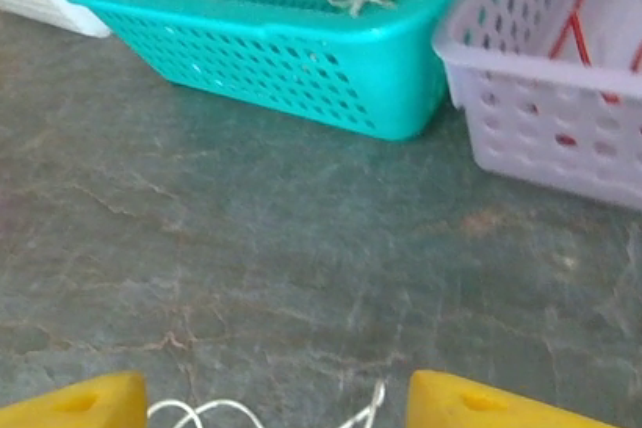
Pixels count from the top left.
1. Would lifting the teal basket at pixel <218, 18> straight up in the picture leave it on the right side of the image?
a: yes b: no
b
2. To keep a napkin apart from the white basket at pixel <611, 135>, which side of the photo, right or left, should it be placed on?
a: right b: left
b
